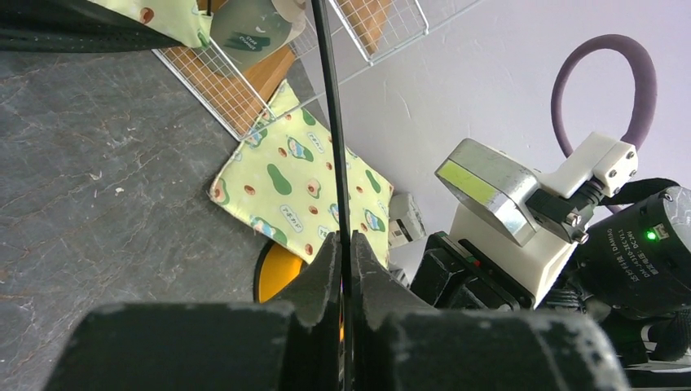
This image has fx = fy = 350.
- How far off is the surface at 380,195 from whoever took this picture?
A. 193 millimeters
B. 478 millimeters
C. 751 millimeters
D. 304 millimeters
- C.
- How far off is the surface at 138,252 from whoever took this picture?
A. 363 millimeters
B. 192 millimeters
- A.
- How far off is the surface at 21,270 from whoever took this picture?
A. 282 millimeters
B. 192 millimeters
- A.
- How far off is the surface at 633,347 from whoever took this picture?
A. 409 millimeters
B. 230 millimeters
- B.
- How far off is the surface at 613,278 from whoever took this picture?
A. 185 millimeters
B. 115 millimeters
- A.
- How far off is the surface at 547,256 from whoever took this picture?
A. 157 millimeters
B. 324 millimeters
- A.
